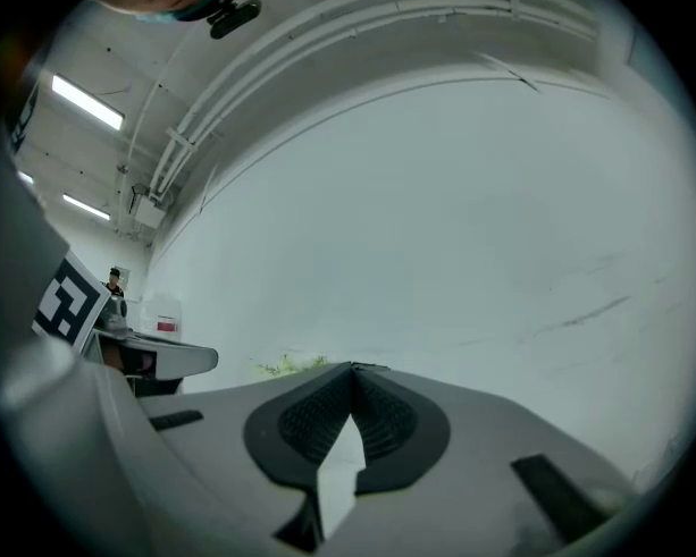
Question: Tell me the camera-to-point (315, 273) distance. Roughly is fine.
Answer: 54 centimetres or so.

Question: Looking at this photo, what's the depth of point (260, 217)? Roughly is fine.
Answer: I'd estimate 78 centimetres.

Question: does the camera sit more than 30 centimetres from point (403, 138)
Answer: yes

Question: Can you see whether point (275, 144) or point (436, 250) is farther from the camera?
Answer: Point (275, 144) is the more distant one.

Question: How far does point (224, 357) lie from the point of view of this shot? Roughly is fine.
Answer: Somewhere near 66 centimetres.

